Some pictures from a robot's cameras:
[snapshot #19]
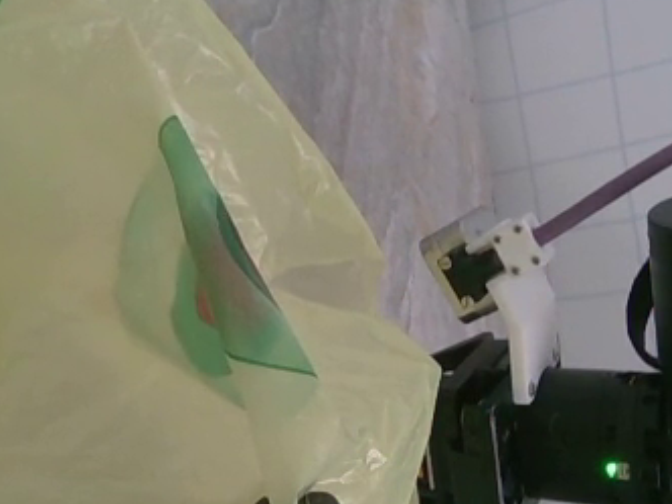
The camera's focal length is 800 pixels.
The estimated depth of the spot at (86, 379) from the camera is 20.8 centimetres.
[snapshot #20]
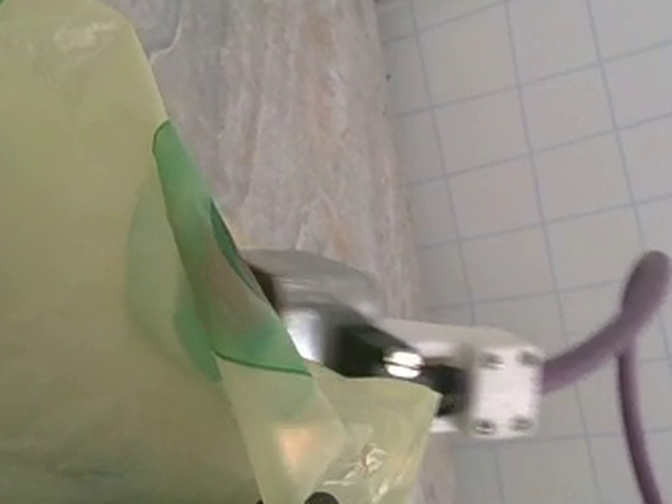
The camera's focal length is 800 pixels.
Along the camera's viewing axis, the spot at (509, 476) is 78.5 centimetres out.
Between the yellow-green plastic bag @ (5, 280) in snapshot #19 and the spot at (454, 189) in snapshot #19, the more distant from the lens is the spot at (454, 189) in snapshot #19.
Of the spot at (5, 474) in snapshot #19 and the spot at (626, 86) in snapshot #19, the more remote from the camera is the spot at (626, 86) in snapshot #19.
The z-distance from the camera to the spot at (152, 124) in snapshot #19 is 22.6 centimetres.
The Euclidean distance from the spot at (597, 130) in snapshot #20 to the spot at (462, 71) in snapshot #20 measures 15.2 centimetres.
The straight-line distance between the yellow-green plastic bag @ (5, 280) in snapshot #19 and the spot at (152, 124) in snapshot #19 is 6.0 centimetres.
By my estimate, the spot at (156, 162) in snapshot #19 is 22.3 centimetres from the camera.
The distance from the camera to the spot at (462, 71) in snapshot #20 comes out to 84.1 centimetres.
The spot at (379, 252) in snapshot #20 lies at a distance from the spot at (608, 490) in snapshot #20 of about 31.4 centimetres.
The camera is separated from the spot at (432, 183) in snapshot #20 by 84.1 centimetres.
